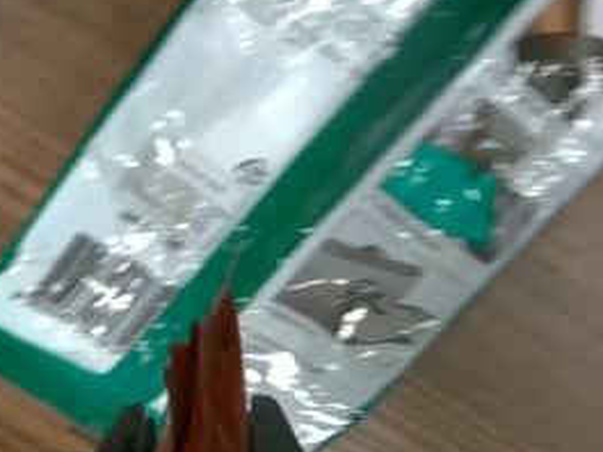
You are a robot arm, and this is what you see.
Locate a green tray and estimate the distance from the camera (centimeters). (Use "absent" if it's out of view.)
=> absent
How far back from the lens is the surface at (362, 78)? (Unit: centimeters)
=> 21 cm
Find the green-and-white packet and give the pixel. (Use "absent" if it's out of view.)
=> (432, 65)
